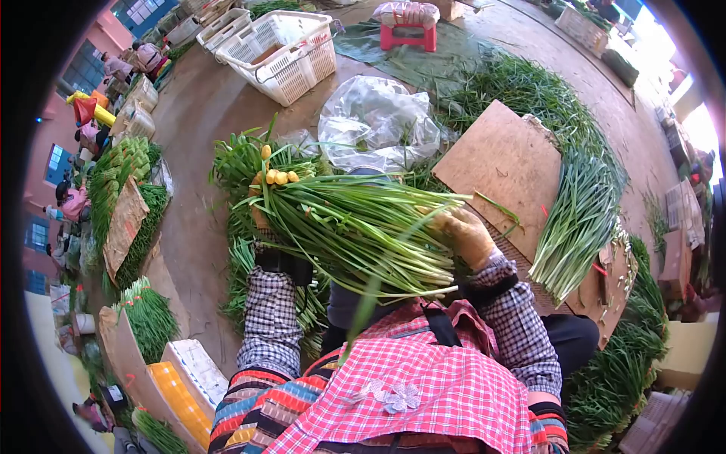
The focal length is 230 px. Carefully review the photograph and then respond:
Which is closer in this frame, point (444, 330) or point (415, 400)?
point (415, 400)

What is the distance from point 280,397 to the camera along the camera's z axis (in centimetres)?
17.5

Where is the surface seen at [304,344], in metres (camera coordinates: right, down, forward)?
(-0.263, 0.403, 0.768)

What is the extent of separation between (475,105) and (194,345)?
188.3 centimetres

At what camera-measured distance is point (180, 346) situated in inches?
28.78

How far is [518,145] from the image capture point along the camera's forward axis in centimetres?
50.1

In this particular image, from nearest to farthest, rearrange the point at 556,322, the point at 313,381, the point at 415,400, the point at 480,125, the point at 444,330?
the point at 415,400
the point at 313,381
the point at 444,330
the point at 556,322
the point at 480,125

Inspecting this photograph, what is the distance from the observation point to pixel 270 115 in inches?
43.30

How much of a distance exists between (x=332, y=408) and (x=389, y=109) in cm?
111.0

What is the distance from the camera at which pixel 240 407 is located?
0.522 ft

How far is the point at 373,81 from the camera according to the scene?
2.840 feet

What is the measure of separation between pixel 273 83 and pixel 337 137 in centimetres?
50.2

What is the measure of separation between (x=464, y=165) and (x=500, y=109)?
0.250 meters

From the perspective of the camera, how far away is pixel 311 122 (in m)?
1.032

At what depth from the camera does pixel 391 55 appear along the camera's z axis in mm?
1065

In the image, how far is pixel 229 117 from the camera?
115.8 cm

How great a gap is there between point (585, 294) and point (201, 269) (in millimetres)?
1573

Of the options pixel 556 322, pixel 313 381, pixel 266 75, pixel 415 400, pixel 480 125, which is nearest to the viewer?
pixel 415 400

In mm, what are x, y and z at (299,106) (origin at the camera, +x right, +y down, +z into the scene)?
(-406, -701, 1066)

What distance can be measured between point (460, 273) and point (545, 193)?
34.1 centimetres

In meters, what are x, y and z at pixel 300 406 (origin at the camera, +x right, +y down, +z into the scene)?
(-0.075, 0.170, 0.177)

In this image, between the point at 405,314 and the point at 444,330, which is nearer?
the point at 444,330
